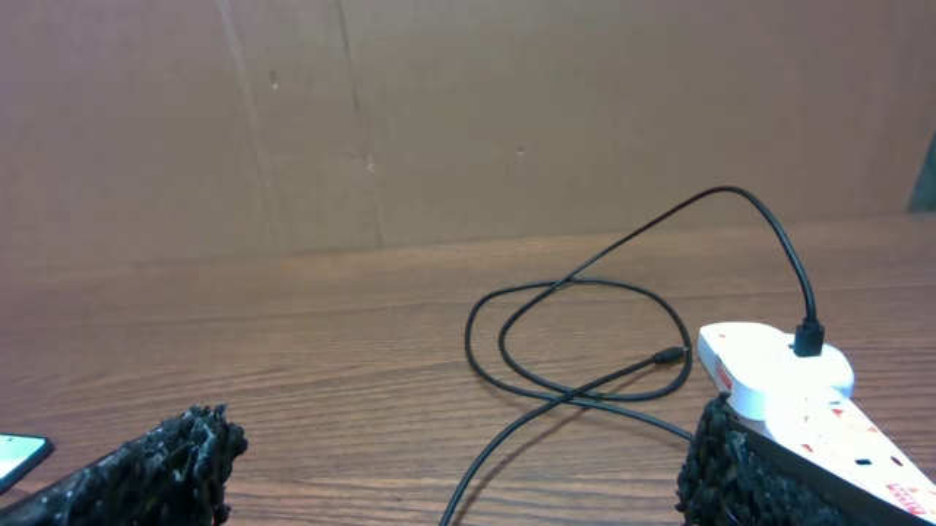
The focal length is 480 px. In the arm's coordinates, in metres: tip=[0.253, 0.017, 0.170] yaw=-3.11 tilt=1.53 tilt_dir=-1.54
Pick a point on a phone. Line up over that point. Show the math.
Phone: pixel (24, 450)
Where the gripper would land: below the picture
Offset right in the picture ≈ -0.349 m
Offset up in the picture ≈ 0.181 m
Picture right, in the arm's axes = (cos(yaw), sin(yaw)) = (cos(-3.11), sin(-3.11)) = (-1.000, -0.032)
Picture up, in the arm's axes = (-sin(yaw), cos(yaw)) = (0.032, -1.000)
Move = offset right * picture right + offset up * picture up = -0.349 * (-1.000, -0.032) + 0.181 * (0.032, -1.000) = (0.355, -0.170) m
New position = tip + move = (0.253, 0.017) + (0.355, -0.170) = (0.608, -0.153) m
Distance to move = sqrt(0.355^2 + (-0.170)^2) = 0.394 m
Already lined up (within 0.02 m)? 0.394 >= 0.02, so no
